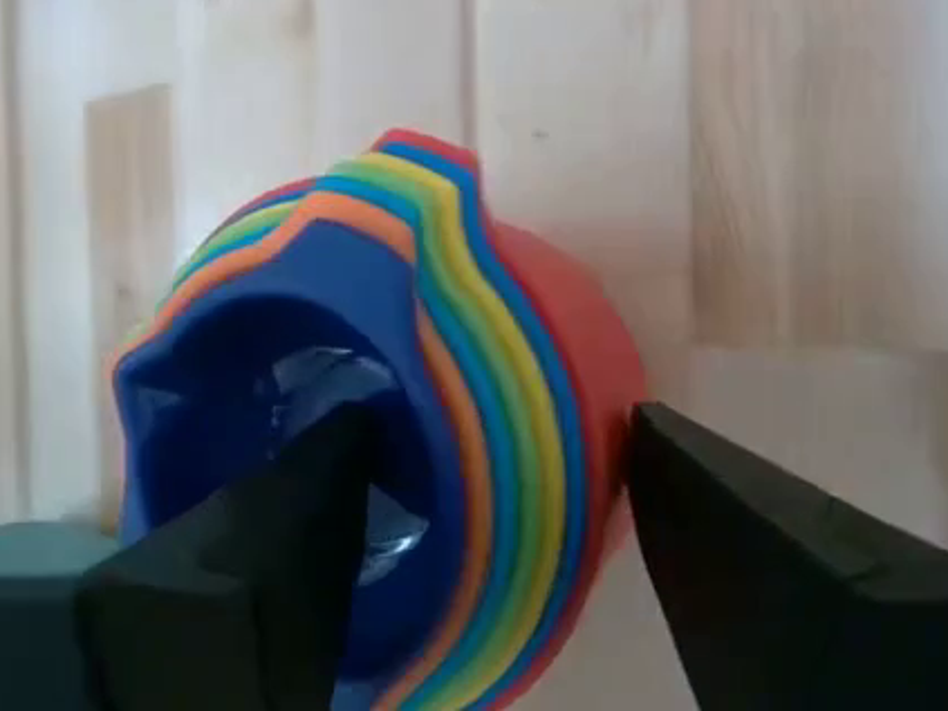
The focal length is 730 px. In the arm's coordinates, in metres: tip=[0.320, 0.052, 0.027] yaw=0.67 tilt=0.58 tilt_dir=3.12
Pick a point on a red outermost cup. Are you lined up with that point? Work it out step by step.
Red outermost cup: pixel (577, 386)
Going straight down, the gripper lands at: (499, 435)
Error right in the image ≈ 0.015 m
Error up in the image ≈ 0.009 m
Image right, in the arm's axes = (cos(yaw), sin(yaw)) = (cos(0.67), sin(0.67)) = (0.784, 0.621)
Image up, in the arm's axes = (-sin(yaw), cos(yaw)) = (-0.621, 0.784)
Move = error right × image right + error up × image up = 0.015 × (0.784, 0.621) + 0.009 × (-0.621, 0.784) = (0.006, 0.016) m
Goal = tip + move = (0.320, 0.052) + (0.006, 0.016) = (0.326, 0.068) m
Length of the move = √(0.006² + 0.016²) = 0.017 m
Lined up (within 0.02 m)? 0.017 < 0.02, so yes
